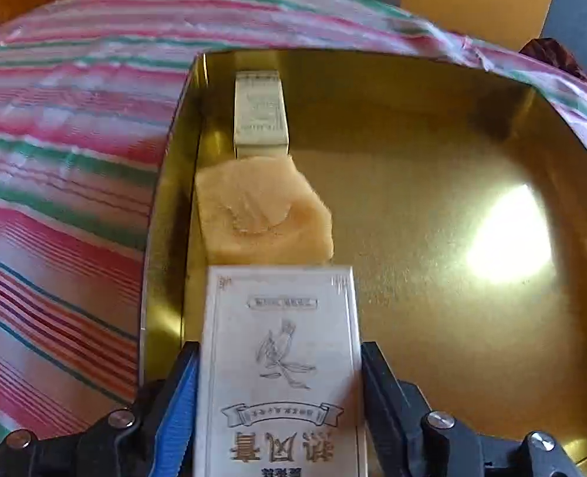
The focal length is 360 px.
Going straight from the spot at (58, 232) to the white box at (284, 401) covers 18.0 centimeters.
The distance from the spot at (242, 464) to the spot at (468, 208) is 20.5 centimeters.
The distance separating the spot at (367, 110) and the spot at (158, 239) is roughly 19.5 centimeters.
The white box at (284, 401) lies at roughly 9.4 centimeters from the camera.
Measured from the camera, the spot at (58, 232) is 19.0 centimeters away.
